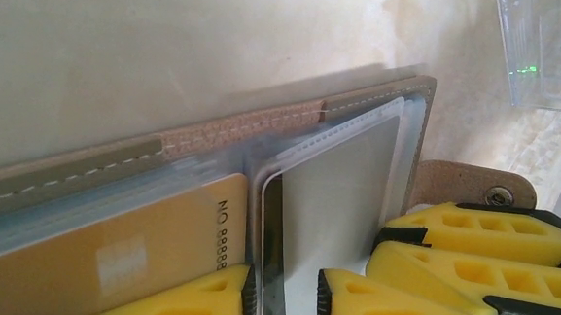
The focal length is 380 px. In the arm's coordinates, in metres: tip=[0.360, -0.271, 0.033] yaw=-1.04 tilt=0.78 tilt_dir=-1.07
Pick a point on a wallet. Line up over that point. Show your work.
Wallet: pixel (286, 191)
Spot straight below the gripper: (268, 269)
Gap right in the image ≈ 0.007 m
Gap up in the image ≈ 0.020 m
Image right, in the arm's axes = (cos(yaw), sin(yaw)) = (cos(-1.04), sin(-1.04)) = (0.506, -0.862)
Image up, in the arm's axes = (-sin(yaw), cos(yaw)) = (0.862, 0.506)
Move = gap right * image right + gap up * image up = 0.007 * (0.506, -0.862) + 0.020 * (0.862, 0.506) = (0.021, 0.004) m
Target = tip + move = (0.360, -0.271) + (0.021, 0.004) = (0.381, -0.267) m
Distance to move = sqrt(0.021^2 + 0.004^2) = 0.021 m
Lined up before the move (within 0.02 m)? 0.021 >= 0.02, so no
